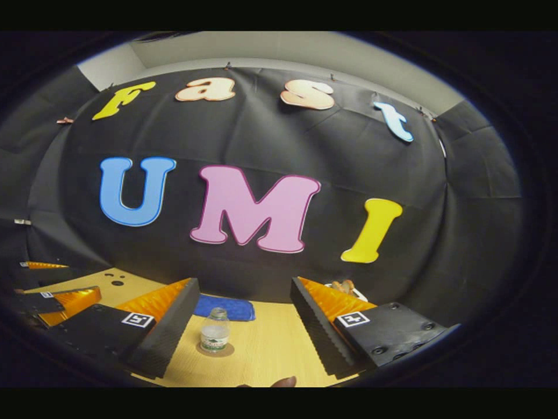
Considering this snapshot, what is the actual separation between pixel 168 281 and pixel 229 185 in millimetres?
501

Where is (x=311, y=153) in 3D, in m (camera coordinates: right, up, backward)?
(0.125, 0.232, -0.677)

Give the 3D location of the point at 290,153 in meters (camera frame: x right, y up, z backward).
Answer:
(0.047, 0.225, -0.663)

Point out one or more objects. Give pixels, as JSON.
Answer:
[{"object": "small clear water bottle", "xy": [214, 331]}]

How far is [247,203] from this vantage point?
24.99 inches

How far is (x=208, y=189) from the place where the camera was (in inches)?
24.05

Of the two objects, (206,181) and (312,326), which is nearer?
(312,326)

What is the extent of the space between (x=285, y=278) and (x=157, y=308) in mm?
660

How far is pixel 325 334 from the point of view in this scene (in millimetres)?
73

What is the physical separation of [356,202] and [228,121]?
0.59m

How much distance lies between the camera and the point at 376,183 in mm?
716

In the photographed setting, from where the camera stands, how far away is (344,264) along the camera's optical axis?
0.72 metres

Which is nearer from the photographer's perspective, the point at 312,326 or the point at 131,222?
the point at 312,326

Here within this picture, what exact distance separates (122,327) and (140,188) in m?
0.74

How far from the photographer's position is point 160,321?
0.210 ft

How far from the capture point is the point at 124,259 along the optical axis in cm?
57.1

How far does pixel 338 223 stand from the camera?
0.70 metres
